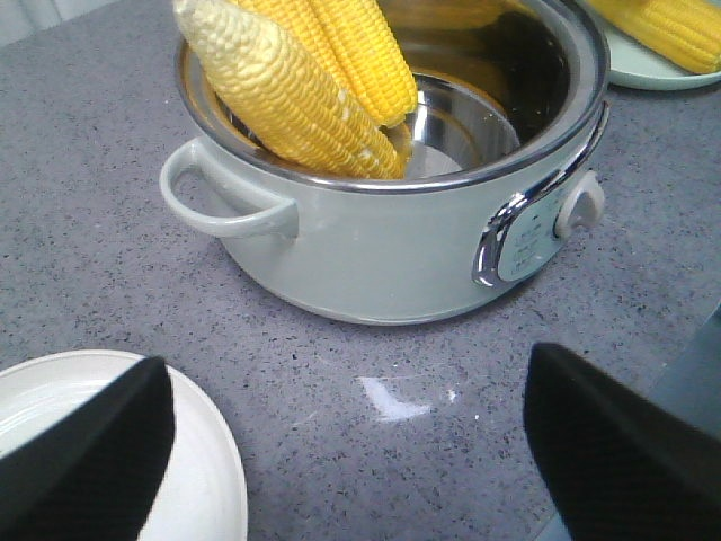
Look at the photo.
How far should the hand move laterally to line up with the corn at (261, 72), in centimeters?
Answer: Left 3.2 cm.
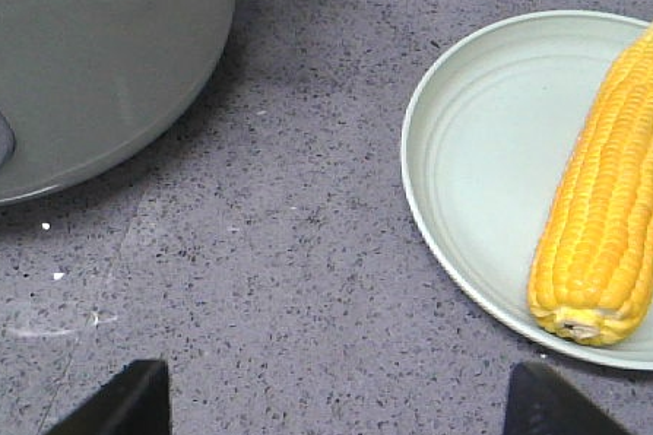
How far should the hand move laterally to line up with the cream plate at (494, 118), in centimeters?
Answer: Right 8.0 cm.
